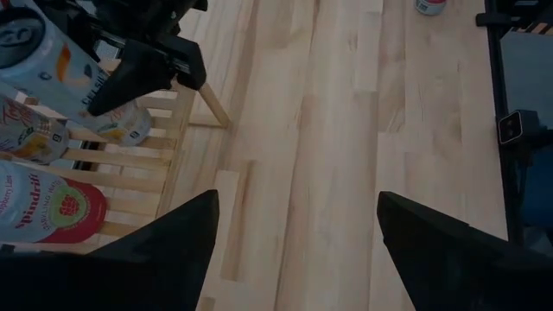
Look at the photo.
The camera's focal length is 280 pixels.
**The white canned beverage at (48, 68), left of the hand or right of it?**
left

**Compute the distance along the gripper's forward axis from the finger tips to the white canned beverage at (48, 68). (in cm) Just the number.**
11.6

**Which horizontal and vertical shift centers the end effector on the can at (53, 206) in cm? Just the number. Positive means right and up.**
(-21.4, -7.1)

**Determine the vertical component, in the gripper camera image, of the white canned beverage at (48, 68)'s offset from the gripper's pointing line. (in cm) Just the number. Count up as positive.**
4.8

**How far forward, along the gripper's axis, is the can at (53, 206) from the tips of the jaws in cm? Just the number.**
12.3

